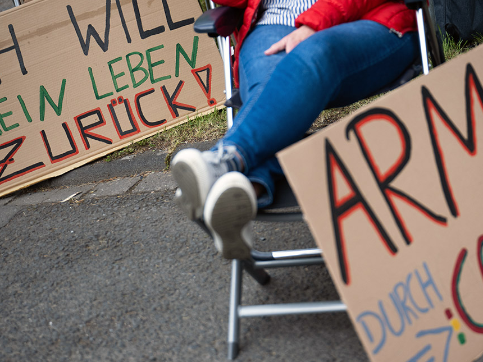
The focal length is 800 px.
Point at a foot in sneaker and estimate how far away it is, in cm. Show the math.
Position in the image: (231, 215)
Opposite edges: (230, 172), (232, 258)
Size in pixels = √((232 − 230)² + (258 − 172)²) = 86 px
Real size ≈ 22.2 cm
Depth = focal length × real size / size in pixels = 800 × 22.2 / 86 = 206.5 cm
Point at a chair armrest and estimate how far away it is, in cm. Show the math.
Position in the image: (219, 21)
Opposite edges: (194, 27), (242, 15)
Size in pixels = √((242 − 194)² + (27 − 15)²) = 49 px
Real size ≈ 16.9 cm
Depth = focal length × real size / size in pixels = 800 × 16.9 / 49 = 275.9 cm
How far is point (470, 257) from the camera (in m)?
2.134
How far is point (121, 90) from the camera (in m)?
3.873
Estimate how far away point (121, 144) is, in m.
3.936
